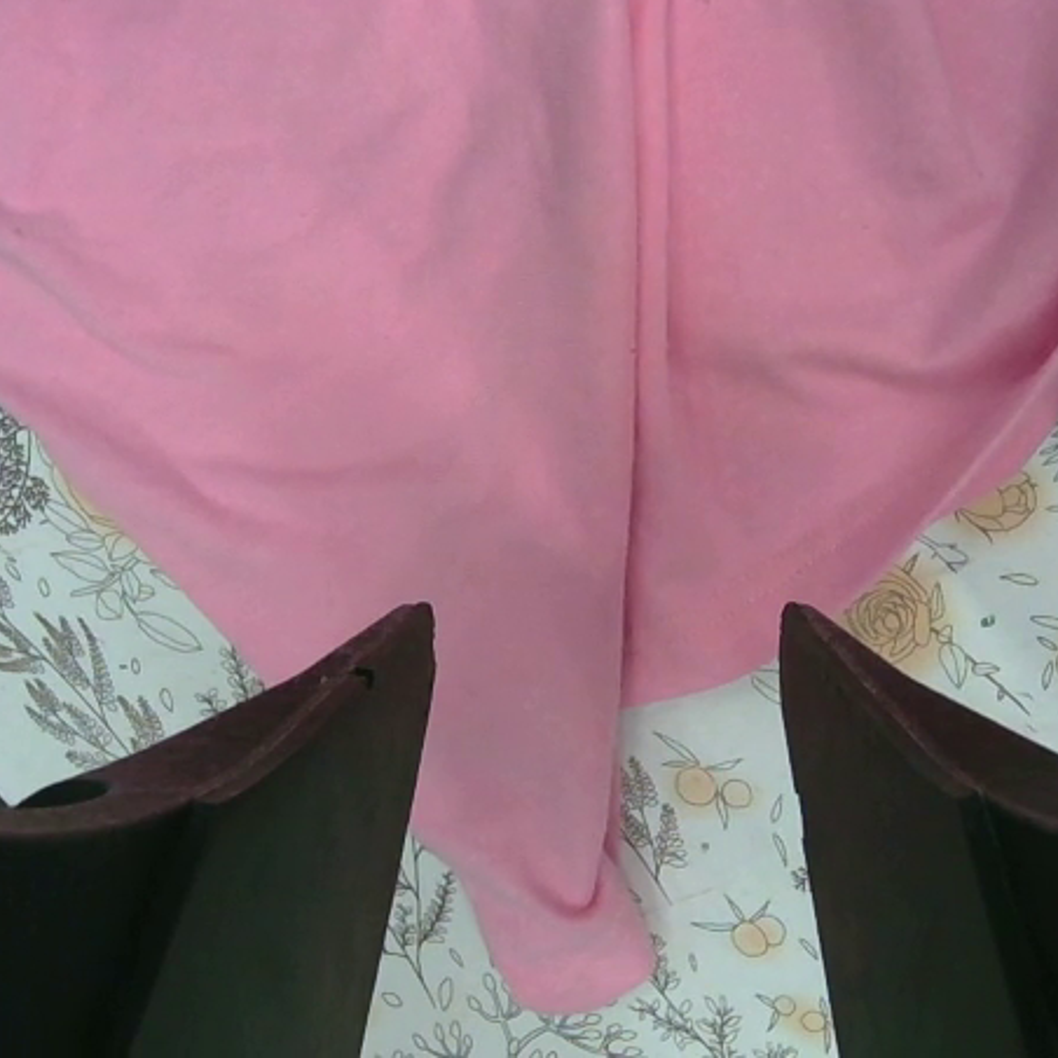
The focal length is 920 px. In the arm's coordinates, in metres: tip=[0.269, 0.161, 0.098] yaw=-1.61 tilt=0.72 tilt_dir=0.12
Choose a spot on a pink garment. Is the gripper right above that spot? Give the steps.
Pink garment: at (572, 291)
Where the gripper would land: (647, 536)
Offset right in the image ≈ -0.017 m
Offset up in the image ≈ 0.057 m
Image right, in the arm's axes = (cos(yaw), sin(yaw)) = (cos(-1.61), sin(-1.61)) = (-0.039, -0.999)
Image up, in the arm's axes = (-sin(yaw), cos(yaw)) = (0.999, -0.039)
Move = offset right × image right + offset up × image up = -0.017 × (-0.039, -0.999) + 0.057 × (0.999, -0.039) = (0.058, 0.015) m
Goal = tip + move = (0.269, 0.161) + (0.058, 0.015) = (0.327, 0.176) m
Length of the move = √(0.058² + 0.015²) = 0.060 m
Lined up (within 0.02 m)? 0.060 ≥ 0.02, so no
